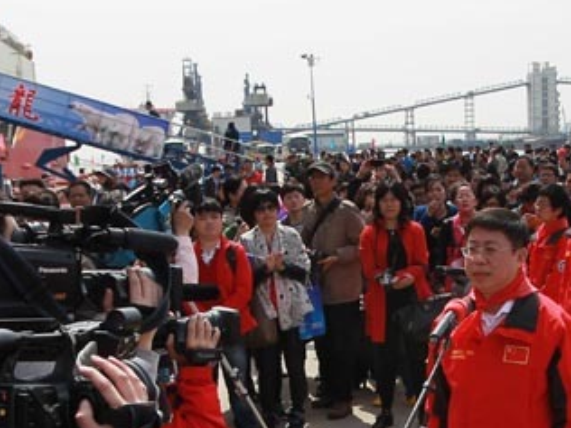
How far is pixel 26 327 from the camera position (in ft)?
7.23

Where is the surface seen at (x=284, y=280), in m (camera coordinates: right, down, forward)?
(0.00, 0.51, 6.83)

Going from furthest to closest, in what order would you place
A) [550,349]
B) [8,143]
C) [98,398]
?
[8,143] → [550,349] → [98,398]

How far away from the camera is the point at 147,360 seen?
2207 millimetres

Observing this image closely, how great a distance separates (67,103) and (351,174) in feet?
18.2

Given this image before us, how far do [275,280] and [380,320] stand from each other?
86 centimetres

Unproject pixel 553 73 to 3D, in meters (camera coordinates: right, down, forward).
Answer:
(21.51, -11.07, 75.07)

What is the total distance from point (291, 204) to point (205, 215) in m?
2.26

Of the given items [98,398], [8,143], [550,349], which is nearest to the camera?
[98,398]

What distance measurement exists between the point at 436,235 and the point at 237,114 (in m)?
50.7

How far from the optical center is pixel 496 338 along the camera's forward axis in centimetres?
329

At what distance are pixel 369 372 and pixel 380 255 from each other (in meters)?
1.60

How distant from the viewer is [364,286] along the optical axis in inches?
285

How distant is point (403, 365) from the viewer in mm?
6913

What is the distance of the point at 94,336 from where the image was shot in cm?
200

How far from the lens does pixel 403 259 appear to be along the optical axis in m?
6.98

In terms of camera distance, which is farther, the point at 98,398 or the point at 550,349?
the point at 550,349

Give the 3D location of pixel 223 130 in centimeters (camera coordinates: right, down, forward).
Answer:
(-303, -395, 4592)

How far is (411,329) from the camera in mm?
6488

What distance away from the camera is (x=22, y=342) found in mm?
1824

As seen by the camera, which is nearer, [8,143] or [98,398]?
[98,398]

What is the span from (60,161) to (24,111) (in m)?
4.34
